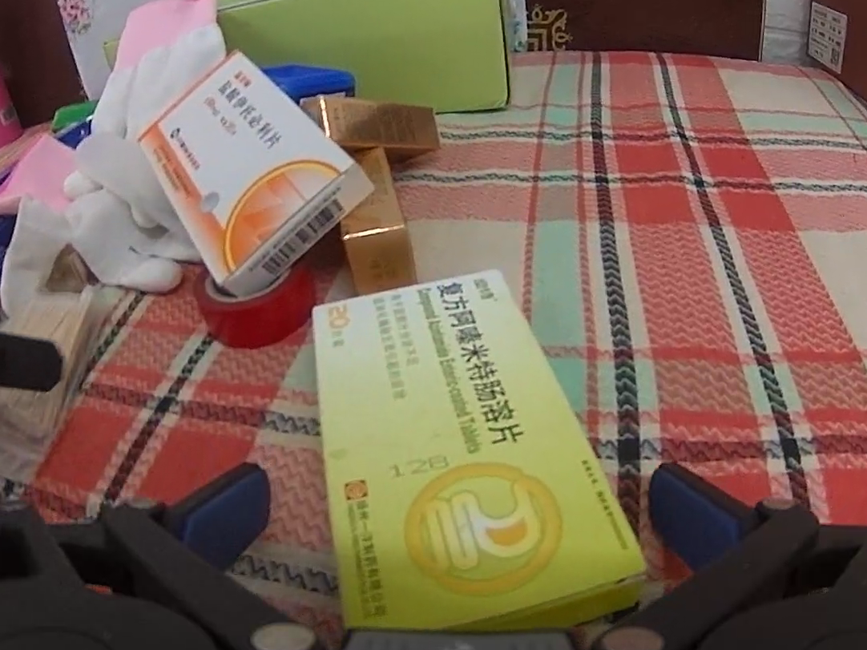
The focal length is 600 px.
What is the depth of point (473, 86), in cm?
34.2
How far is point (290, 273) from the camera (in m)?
0.216
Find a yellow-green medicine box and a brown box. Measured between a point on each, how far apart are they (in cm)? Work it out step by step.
Yellow-green medicine box: pixel (475, 511), depth ≈ 13.2 cm
Brown box: pixel (377, 240), depth ≈ 21.0 cm
Gap in the image plane ≈ 7.9 cm
Depth gap = 21.0 - 13.2 = 7.8 cm
Distance = sqrt(gap in the image plane^2 + depth gap^2) = sqrt(7.9^2 + 7.8^2) = 11.1 cm
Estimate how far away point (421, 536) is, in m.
0.127
